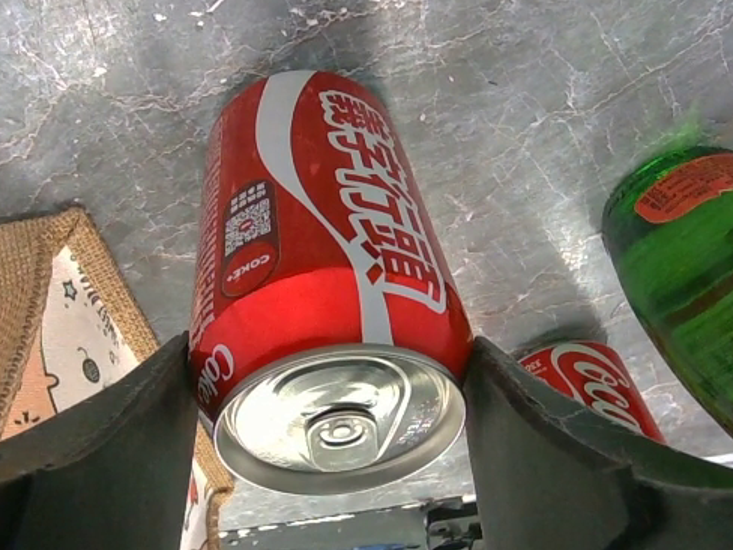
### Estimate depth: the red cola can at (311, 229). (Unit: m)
0.122 meters

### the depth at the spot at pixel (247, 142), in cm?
15.6 centimeters

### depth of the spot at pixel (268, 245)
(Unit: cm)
12.1 centimeters

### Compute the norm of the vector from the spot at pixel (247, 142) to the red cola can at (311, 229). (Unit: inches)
1.9 inches

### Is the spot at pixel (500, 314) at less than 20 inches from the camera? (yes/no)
Yes

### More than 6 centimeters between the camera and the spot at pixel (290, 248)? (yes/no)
Yes

